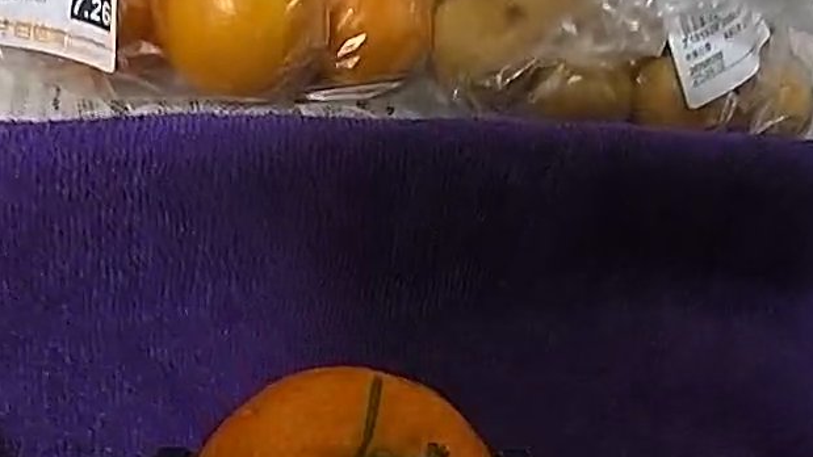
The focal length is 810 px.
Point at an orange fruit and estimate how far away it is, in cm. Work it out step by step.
Location: (235, 15)
Edge pixels: (158, 14), (317, 14)
Apparent size = 317 − 158 = 159 px
Actual size ≈ 3.1 cm
Distance from the camera = focal length × actual size ÷ apparent size = 810 × 3.1 ÷ 159 = 15.8 cm
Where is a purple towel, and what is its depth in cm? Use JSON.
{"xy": [738, 347], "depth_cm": 15.6}
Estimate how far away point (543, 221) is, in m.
0.141
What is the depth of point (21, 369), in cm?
12.2
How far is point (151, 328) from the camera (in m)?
0.128
